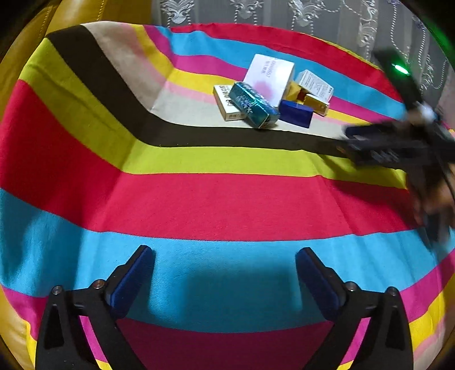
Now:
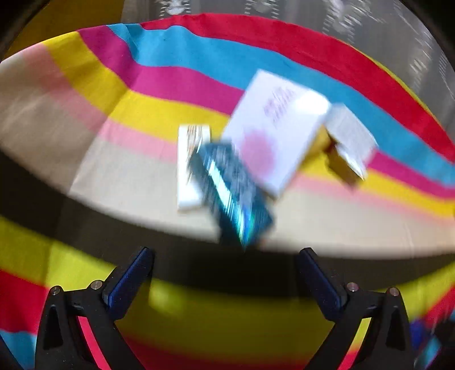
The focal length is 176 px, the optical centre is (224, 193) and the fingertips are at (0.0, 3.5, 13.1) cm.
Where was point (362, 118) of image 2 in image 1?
[323, 78]
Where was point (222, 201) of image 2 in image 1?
[253, 99]
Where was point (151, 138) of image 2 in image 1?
[196, 92]
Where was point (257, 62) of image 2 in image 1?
[251, 52]
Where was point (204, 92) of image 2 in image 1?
[224, 69]
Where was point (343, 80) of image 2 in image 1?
[306, 57]
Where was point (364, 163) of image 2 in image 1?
[328, 102]
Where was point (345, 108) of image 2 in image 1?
[309, 71]
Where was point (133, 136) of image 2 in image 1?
[185, 90]
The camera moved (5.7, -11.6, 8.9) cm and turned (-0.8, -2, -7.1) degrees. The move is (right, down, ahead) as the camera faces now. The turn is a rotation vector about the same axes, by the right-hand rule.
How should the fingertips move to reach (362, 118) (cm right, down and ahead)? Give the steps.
In image 1: (323, 78)
Lens distortion: too large to triangulate
Depth: about 17.4 cm
Right of the camera: about 19.6 cm
Down from the camera: about -10.7 cm
From the fingertips = (right, down, depth) - fingertips = (19.6, -10.7, 17.4) - (0.0, 3.5, 13.1) = (19.6, -14.2, 4.3) cm
If I closed now, would that point be between the fingertips? no
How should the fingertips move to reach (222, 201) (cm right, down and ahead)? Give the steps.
In image 1: (253, 99)
Lens distortion: too large to triangulate
Depth: about 10.5 cm
Right of the camera = (x - centre x) * depth / focal length = (222 - 224) * 10.5 / 176 = -0.1 cm
Down from the camera = (y - centre y) * depth / focal length = (201 - 193) * 10.5 / 176 = 0.5 cm
From the fingertips = (right, down, depth) - fingertips = (-0.1, 0.5, 10.5) - (0.0, 3.5, 13.1) = (-0.1, -3.0, -2.6) cm
If I closed now, would that point be between the fingertips? no
